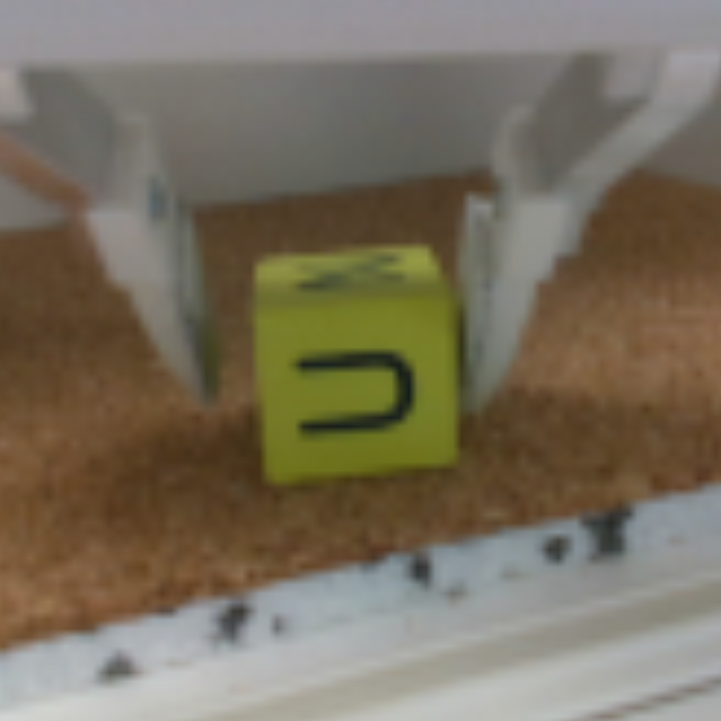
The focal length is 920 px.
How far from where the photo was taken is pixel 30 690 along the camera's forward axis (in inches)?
5.42

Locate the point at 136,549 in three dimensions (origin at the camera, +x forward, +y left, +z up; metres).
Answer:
(0.151, 0.036, -0.031)

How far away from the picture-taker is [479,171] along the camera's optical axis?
1.476ft

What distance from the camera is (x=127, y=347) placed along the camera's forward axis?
245mm

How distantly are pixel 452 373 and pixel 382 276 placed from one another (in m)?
0.022

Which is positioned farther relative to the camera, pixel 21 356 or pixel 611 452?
pixel 21 356

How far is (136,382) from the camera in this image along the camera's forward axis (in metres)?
0.221

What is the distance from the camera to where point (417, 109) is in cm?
45.6

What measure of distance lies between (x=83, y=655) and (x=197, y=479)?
0.041 metres

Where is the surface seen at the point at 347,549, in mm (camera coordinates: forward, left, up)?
(146, 2, -30)

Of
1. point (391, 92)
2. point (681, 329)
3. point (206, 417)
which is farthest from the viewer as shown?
point (391, 92)

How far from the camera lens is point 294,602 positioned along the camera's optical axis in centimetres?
14.7

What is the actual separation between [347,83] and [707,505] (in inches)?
12.81

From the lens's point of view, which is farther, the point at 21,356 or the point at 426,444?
the point at 21,356

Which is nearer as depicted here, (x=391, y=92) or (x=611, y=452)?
(x=611, y=452)

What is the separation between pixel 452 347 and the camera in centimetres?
16.1

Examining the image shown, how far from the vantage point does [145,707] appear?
13.5 centimetres

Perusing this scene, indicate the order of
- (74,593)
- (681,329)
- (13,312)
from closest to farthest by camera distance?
(74,593), (681,329), (13,312)

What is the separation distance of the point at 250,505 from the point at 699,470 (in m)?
0.079

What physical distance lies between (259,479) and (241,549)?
2.3cm

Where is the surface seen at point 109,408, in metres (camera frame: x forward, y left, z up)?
(0.207, 0.056, -0.011)

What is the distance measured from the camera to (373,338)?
159mm

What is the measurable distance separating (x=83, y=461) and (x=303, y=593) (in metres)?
0.060
